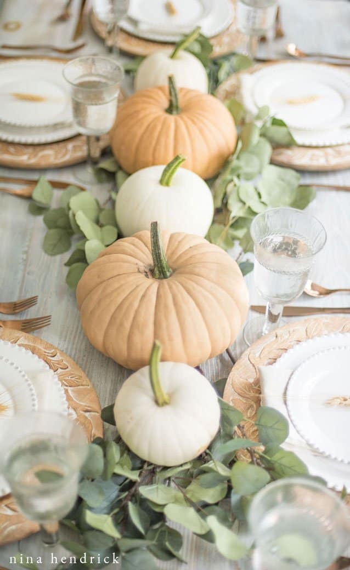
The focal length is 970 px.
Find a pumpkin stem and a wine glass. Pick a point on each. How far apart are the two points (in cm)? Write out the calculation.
Pumpkin stem: at (155, 375), depth ~ 101.8 cm
Wine glass: at (282, 262), depth ~ 116.6 cm
Offset across the image ~ 19.3 cm
Depth offset = 116.6 - 101.8 = 14.8 cm
Total distance = sqrt(offset across the image**2 + depth offset**2) = sqrt(19.3**2 + 14.8**2) = 24.3 cm
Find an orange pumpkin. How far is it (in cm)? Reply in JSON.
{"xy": [162, 299], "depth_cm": 115.4}
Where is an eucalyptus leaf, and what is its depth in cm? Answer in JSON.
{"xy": [226, 540], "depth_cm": 96.8}
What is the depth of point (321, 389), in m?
1.151
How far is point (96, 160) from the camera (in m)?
1.558
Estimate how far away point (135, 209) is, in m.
1.337
